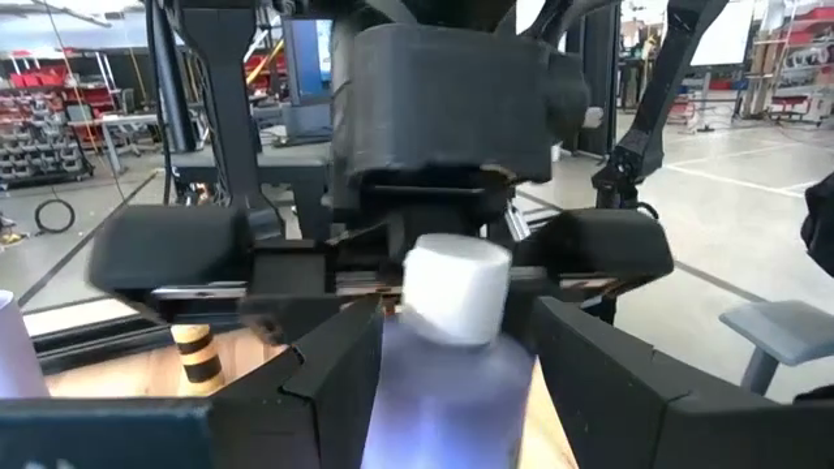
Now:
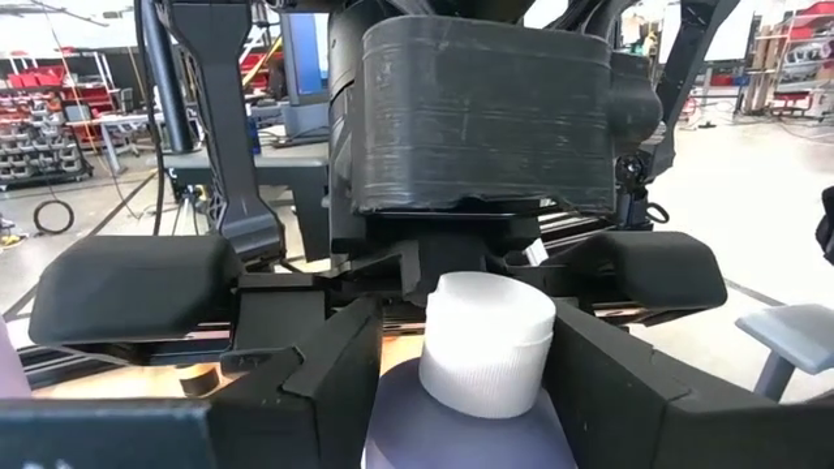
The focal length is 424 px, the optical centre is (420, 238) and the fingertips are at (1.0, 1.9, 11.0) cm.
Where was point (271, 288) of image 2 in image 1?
[280, 249]
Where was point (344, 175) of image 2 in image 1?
[341, 154]
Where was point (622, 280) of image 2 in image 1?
[584, 252]
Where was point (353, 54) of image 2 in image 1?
[351, 56]
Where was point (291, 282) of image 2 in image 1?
[297, 244]
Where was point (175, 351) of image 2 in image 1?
[195, 315]
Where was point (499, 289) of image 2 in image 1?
[467, 244]
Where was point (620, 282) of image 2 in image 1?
[583, 253]
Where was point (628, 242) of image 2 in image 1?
[589, 217]
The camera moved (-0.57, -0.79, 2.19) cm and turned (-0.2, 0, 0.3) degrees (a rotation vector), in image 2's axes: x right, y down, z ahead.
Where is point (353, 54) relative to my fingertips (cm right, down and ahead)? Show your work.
Match in image 1: (351, 56)
Lens distortion: small
With the camera's turn undone = (351, 56) rotated by (0.2, 0, -0.3) degrees = (350, 55)
Parallax in x = 350 - 353 = -3 px, too small to triangulate
Depth ~ 13.5 cm
Right of the camera = (x - centre x) * depth / focal length = (353 - 420) * 13.5 / 424 = -2.1 cm
Down from the camera = (y - centre y) * depth / focal length = (54 - 238) * 13.5 / 424 = -5.9 cm
From the fingertips = (right, down, depth) - fingertips = (-2.1, -5.9, 13.5) - (1.0, 1.9, 11.0) = (-3.1, -7.8, 2.5) cm
Between the fingers? no
